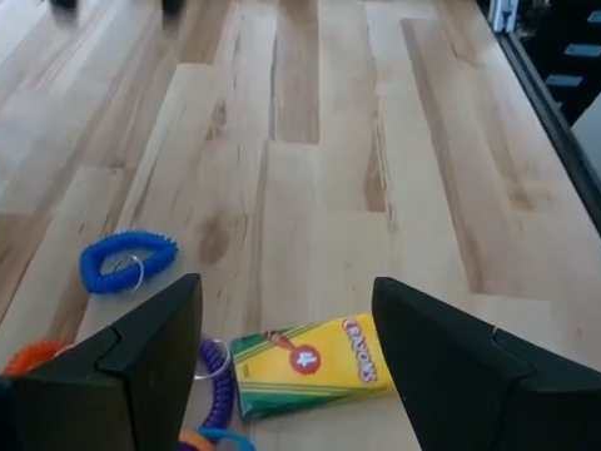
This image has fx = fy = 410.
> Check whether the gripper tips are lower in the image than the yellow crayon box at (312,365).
No.
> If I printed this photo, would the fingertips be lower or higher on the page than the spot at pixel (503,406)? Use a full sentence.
In the photo, the fingertips appear higher than the spot at pixel (503,406).
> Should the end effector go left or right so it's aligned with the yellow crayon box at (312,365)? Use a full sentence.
For alignment with the yellow crayon box at (312,365), the direction of travel is right.
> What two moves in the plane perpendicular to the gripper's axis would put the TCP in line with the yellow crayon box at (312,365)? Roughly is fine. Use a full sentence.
The alignment correction needed for the yellow crayon box at (312,365) in the gripper's own frame is 2 centimeters to the right and 8 centimeters down.
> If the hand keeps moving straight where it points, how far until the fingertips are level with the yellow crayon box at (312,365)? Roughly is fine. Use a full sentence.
Only counting the approach direction, the yellow crayon box at (312,365) is forward of the fingertip plane by 7 centimeters.
